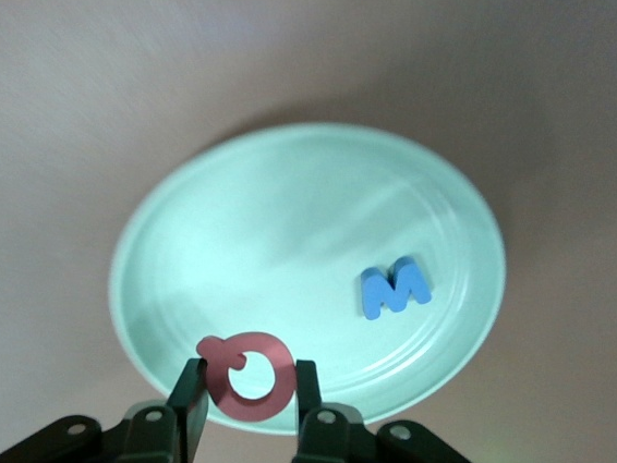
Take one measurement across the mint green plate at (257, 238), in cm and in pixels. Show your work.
Actual span ≈ 18.9 cm
Opposite edges: (120, 240), (502, 294)
Span in pixels = sqrt((502 - 120)^2 + (294 - 240)^2) = 386 px
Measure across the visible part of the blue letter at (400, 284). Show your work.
Actual span ≈ 3.5 cm
Opposite edges: (362, 296), (423, 277)
Span in pixels = sqrt((423 - 362)^2 + (296 - 277)^2) = 64 px
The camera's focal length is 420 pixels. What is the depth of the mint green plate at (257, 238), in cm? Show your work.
Depth = focal length * actual span / span in pixels = 420 * 18.9 / 386 = 20.6 cm
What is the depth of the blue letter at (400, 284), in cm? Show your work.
Depth = focal length * actual span / span in pixels = 420 * 3.5 / 64 = 23.0 cm
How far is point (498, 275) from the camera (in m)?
0.208
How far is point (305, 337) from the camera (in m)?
0.258
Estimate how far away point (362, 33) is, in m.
0.177
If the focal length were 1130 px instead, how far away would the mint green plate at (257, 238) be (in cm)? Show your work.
Depth = focal length * actual span / span in pixels = 1130 * 18.9 / 386 = 55.3 cm
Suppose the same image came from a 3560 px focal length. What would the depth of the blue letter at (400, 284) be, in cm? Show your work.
Depth = focal length * actual span / span in pixels = 3560 * 3.5 / 64 = 194.7 cm
